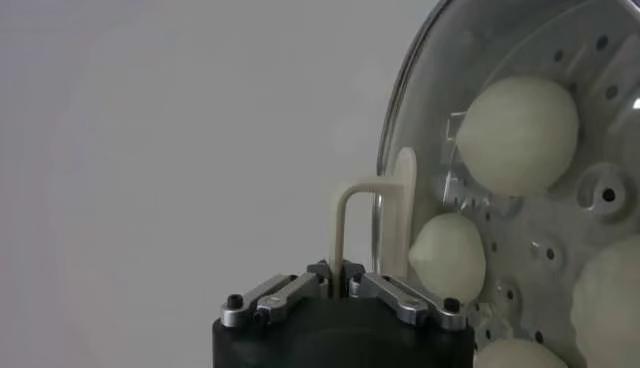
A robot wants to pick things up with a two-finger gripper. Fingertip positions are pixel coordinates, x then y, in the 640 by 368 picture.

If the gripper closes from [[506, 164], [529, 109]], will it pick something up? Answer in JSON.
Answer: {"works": false, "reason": "too_narrow"}

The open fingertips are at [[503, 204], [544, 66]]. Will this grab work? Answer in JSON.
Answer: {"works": true}

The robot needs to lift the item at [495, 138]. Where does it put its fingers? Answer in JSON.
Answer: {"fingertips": [[494, 199], [545, 64]]}

